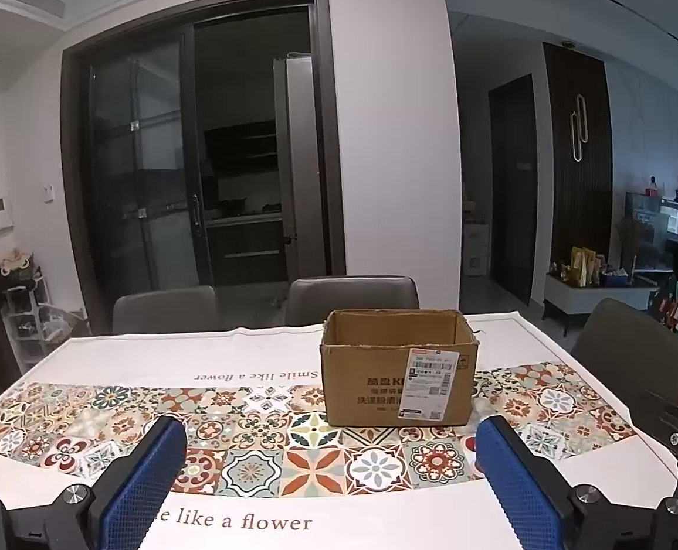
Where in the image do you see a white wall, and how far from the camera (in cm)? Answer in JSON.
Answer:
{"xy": [395, 123], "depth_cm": 158.8}

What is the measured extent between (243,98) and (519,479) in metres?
4.00

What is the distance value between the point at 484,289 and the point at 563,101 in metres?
2.00

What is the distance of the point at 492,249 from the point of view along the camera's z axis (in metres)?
3.75

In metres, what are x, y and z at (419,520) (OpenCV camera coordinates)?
(0.101, 0.295, 0.356)

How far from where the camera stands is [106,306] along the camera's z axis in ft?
6.25

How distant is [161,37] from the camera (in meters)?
1.51

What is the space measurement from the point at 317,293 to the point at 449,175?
1.03 metres

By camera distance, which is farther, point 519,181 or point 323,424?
point 519,181

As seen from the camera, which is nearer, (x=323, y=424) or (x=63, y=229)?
(x=323, y=424)

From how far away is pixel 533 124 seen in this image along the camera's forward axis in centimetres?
258.5

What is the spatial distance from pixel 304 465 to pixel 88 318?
6.455 ft

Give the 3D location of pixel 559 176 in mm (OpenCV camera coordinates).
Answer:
(1704, -815, 2367)

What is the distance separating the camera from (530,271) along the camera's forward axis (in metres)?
2.93

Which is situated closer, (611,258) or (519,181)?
(611,258)

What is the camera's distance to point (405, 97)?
1553mm

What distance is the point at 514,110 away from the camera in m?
2.88

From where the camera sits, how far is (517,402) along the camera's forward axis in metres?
0.57
